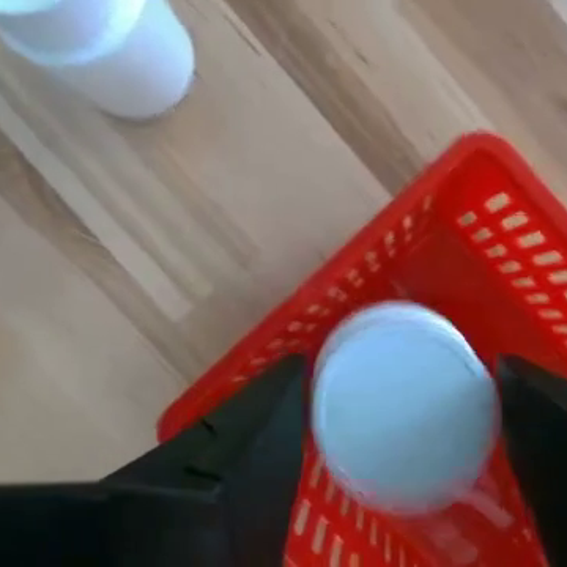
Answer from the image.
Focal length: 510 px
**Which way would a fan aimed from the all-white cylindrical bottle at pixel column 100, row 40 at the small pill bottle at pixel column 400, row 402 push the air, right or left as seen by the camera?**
Right

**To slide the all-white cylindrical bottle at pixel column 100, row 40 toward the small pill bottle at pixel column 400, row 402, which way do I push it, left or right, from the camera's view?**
Right

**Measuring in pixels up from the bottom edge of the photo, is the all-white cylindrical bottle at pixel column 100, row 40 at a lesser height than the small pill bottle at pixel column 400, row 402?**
No

